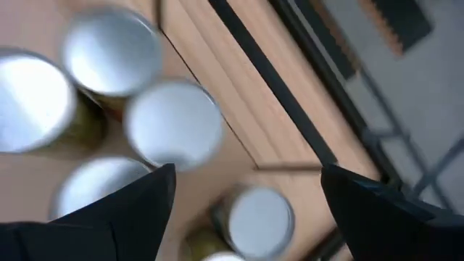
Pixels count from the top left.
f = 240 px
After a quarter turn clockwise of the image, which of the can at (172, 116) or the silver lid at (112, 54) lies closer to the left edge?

The can.

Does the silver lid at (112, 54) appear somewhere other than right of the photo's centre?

Yes.

